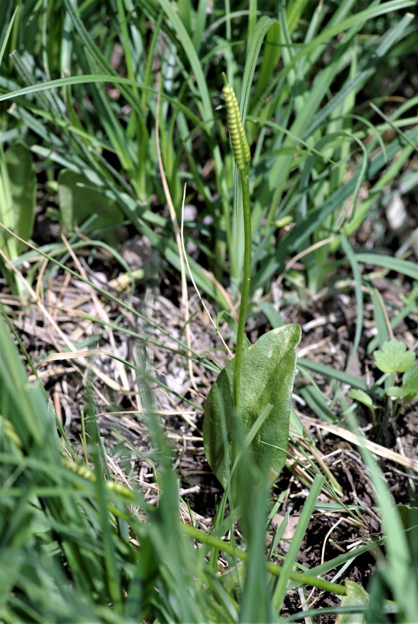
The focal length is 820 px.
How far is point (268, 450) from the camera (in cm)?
37.4
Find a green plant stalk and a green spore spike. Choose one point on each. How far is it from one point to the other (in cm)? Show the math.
Green plant stalk: at (241, 166), depth ~ 31.1 cm
Green spore spike: at (235, 127), depth ~ 29.7 cm
Offset in the image plane ~ 1.2 cm
Depth offset = 31.1 - 29.7 = 1.4 cm
Total distance = sqrt(offset in the image plane**2 + depth offset**2) = sqrt(1.2**2 + 1.4**2) = 1.8 cm
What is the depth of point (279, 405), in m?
0.374
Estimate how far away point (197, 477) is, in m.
0.441
